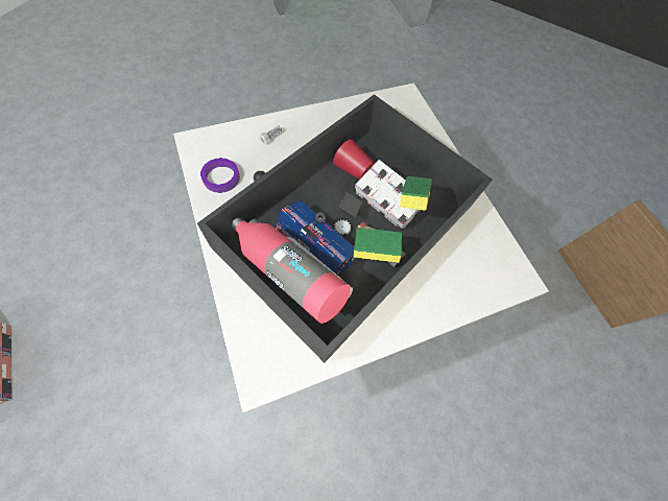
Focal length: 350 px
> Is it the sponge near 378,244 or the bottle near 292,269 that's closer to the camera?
The bottle
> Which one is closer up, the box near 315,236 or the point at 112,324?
The box near 315,236
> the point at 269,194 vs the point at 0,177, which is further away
The point at 0,177
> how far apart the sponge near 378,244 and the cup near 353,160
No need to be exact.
27 centimeters
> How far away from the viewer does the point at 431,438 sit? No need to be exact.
146 centimeters
